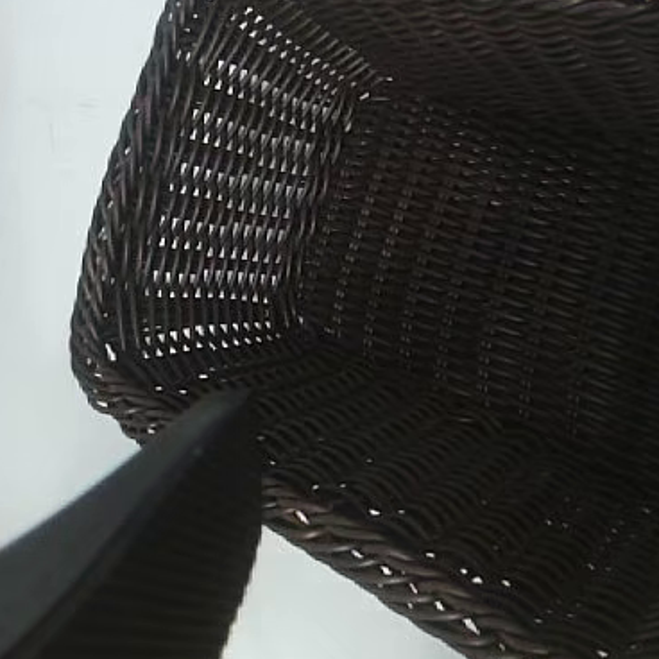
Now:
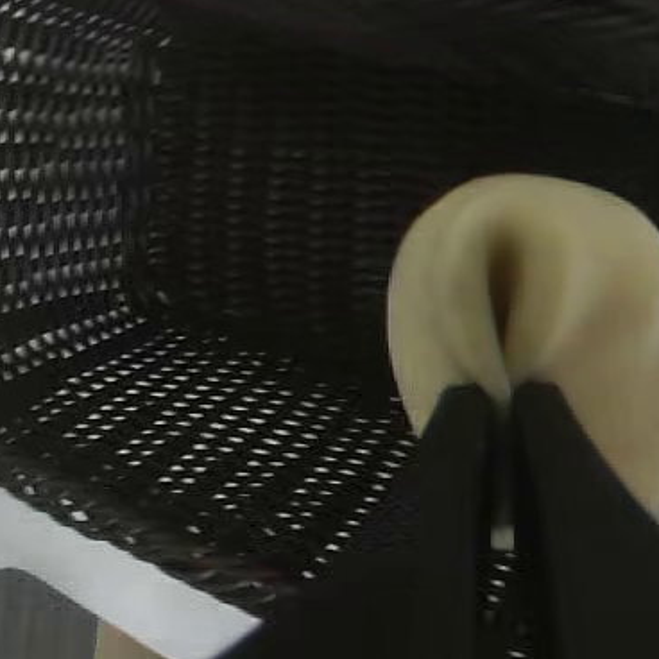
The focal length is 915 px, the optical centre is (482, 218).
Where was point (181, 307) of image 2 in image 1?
[316, 331]
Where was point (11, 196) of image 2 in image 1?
[208, 194]
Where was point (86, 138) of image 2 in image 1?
[280, 162]
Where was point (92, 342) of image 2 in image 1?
[235, 343]
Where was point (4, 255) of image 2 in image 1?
[186, 246]
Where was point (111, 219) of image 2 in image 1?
[279, 239]
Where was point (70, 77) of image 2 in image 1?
[283, 107]
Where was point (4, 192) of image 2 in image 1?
[204, 190]
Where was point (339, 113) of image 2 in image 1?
[507, 172]
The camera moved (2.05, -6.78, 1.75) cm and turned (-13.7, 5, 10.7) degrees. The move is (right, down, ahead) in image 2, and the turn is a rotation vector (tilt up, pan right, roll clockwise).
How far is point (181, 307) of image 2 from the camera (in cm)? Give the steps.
Same point in image 1: (316, 331)
Lens distortion: small
Corrected for the turn = (316, 331) rotated by (13.7, -5, -10.7) degrees = (237, 149)
Parallax in y = 149 − 307 = -158 px
Pixels from centre = 149 − 218 = -69 px
Depth = (focal length × move down − pixels from centre × move ahead) / parallax = (915 × (-6.78) − (-69) × 1.75) / (-158) = (-6203.7 − (-120.75)) / (-158) = -6082.95 / (-158) = 38.5 cm
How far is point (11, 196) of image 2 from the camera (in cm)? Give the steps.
Same point in image 1: (208, 194)
Lens distortion: small
Corrected for the turn = (208, 194) rotated by (13.7, -5, -10.7) degrees = (88, 30)
Parallax in y = 30 − 196 = -166 px
Pixels from centre = 30 − 218 = -188 px
Depth = (focal length × move down − pixels from centre × move ahead) / parallax = (915 × (-6.78) − (-188) × 1.75) / (-166) = (-6203.7 − (-329)) / (-166) = -5874.7 / (-166) = 35.4 cm
